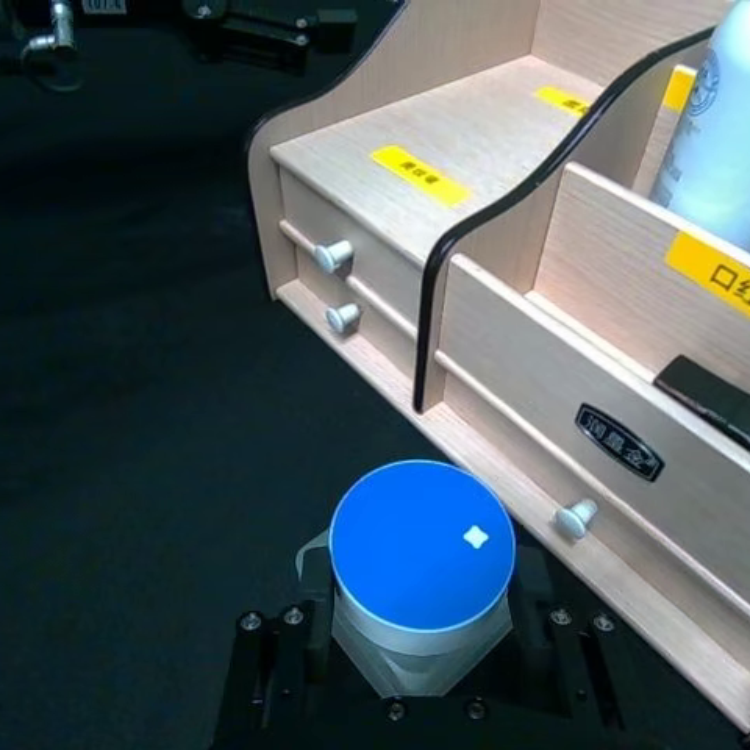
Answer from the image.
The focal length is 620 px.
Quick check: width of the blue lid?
0.054 m.
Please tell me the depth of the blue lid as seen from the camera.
0.179 m.
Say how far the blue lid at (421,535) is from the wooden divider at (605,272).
0.122 m.
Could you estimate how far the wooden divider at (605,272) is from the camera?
0.230 m.
